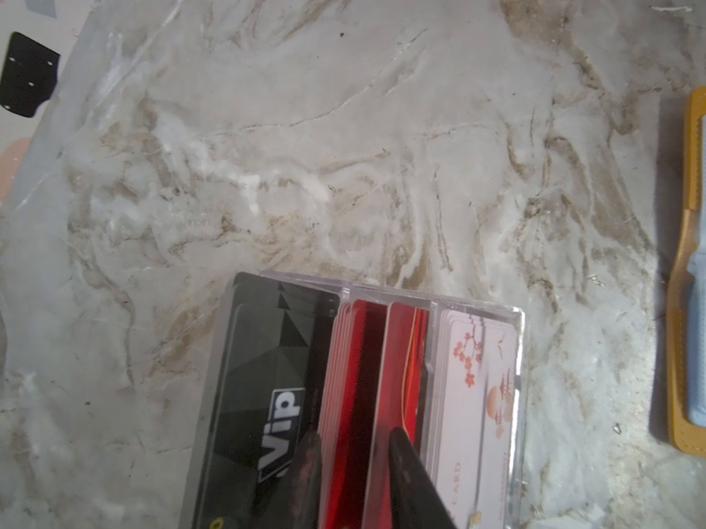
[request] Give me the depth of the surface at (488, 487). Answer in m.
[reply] ~0.123 m
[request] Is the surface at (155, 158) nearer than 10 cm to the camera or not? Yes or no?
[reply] no
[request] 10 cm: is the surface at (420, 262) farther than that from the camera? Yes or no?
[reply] yes
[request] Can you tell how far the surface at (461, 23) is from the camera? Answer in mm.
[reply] ~189 mm
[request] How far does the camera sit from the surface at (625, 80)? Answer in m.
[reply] ~0.164 m
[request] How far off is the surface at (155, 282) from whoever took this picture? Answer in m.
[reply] ~0.197 m
